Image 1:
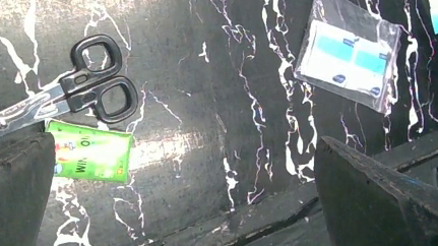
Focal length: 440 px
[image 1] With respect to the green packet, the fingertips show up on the right side of the frame.
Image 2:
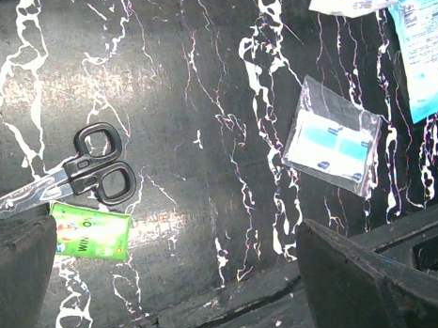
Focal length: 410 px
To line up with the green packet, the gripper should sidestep left.
